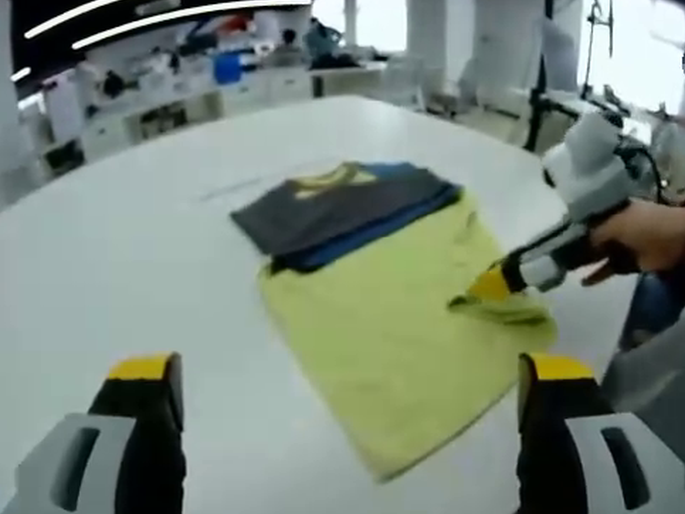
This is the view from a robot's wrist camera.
- Can you tell how far the surface at <480, 364> is from the camera? Tell me briefly.
- Roughly 23 centimetres.
- What margin of depth does the surface at <494, 66> have over the surface at <420, 80>? Tell me briefly.
- 114 centimetres, approximately.
- Measure how much further back the surface at <424, 332> is relative to the surface at <492, 395>. Tell me briefly.
- The surface at <424, 332> sits 6 centimetres further back.
- What's the depth of the white tabletop seen at <95, 281> in this frame? Tell me briefly.
- About 31 centimetres.
- For this photo, is the surface at <436, 100> or the surface at <345, 60> closer to the camera? Tell me briefly.
- The surface at <345, 60>, it seems.
- How far would I have to move to get from the white tabletop seen at <95, 281> to the surface at <492, 395> in a straight line? Tell me briefly.
- It's about 48 centimetres.
